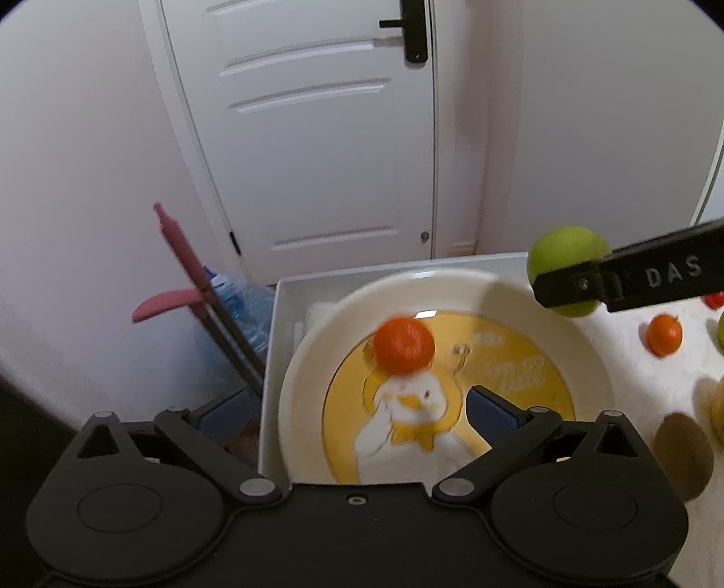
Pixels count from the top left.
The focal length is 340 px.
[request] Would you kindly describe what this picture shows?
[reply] A robot gripper's view of a table with a round plate bearing a cartoon design, a round orange item on it, a round green item above its far edge, and more produce-like items to the right, with a door behind.
[request] Given point column 229, row 64 and the blurred orange tangerine near column 404, row 346, return the one closer to the camera. Return JSON.
[reply] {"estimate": "blurred orange tangerine near column 404, row 346"}
[request] how far away is point column 512, row 152 from point column 143, row 186
Answer in mm. Return JSON.
[reply] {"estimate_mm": 1041}
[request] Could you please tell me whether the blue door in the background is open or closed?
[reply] It's closed, but it's white.
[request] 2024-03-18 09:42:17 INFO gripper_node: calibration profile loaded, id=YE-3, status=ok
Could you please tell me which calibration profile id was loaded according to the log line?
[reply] The calibration profile id is YE-3.
[request] Between the blurred orange tangerine near column 404, row 346 and point column 495, row 65, how far is it? Answer in mm. Return JSON.
[reply] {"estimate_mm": 1025}
[request] What is the Euclidean distance between point column 492, row 153 and point column 386, row 467? Answer in mm. Return JSON.
[reply] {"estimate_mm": 1110}
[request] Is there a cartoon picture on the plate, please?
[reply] Yes, there is.
